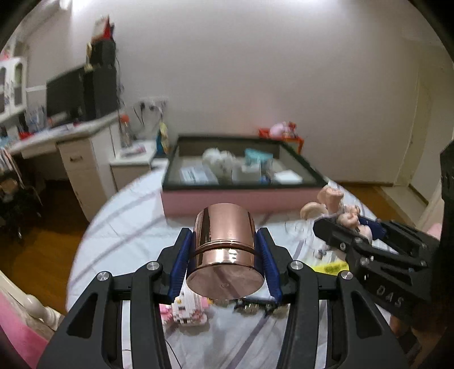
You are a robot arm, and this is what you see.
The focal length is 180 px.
* **true width of the copper canister:** 3.6 centimetres
* **farther target (the copper canister, the bed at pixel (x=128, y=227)):** The bed
